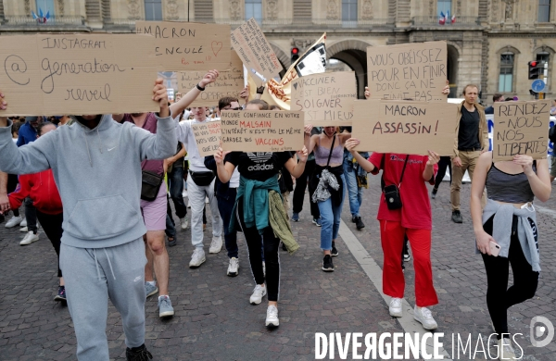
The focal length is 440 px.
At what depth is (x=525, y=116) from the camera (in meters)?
3.12

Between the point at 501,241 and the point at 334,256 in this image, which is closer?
the point at 501,241

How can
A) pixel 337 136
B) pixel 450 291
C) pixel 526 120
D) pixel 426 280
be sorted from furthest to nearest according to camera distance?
pixel 337 136, pixel 450 291, pixel 426 280, pixel 526 120

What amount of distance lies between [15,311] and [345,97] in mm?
3818

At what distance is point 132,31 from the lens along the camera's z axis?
1180 inches

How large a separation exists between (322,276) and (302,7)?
29239 millimetres

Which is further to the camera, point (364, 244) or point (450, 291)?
point (364, 244)

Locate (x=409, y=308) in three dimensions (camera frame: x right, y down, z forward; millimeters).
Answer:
(1210, 1185, 4094)

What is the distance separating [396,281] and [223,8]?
30023 mm

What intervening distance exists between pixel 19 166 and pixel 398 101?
9.07ft

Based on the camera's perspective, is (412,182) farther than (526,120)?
Yes

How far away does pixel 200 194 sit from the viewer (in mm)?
5629

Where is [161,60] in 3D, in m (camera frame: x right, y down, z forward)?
(-1.03, -1.06, 3.93)

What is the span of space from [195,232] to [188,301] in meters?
1.26

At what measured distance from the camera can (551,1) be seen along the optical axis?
35.4 meters

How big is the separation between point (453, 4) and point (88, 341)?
1406 inches

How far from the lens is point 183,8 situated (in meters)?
31.0

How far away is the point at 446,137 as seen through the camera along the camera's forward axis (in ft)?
11.6

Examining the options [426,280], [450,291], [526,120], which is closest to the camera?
[526,120]

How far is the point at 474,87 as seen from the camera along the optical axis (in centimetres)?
675

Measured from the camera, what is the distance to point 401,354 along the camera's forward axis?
132 inches

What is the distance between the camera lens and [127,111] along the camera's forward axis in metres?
2.62

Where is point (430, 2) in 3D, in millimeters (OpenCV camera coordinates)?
(10994, -12865, 31984)
